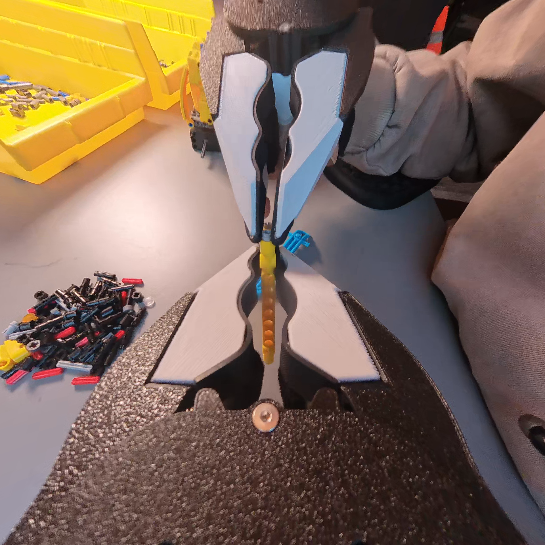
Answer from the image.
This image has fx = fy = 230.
which is nearer, the point at x=465, y=25 or the point at x=196, y=196 Answer: The point at x=196, y=196.
What's the depth of the point at x=189, y=390 in this frame? Answer: 6.2 centimetres.
Distance of the point at x=236, y=195 relative to the point at x=441, y=157? Answer: 28.3 centimetres.
